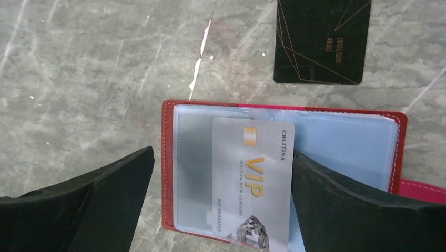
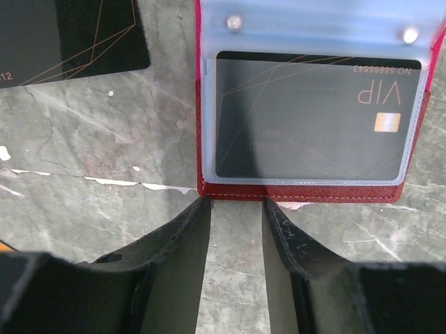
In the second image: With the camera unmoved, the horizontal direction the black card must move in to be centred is left.
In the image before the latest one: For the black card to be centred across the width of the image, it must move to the left.
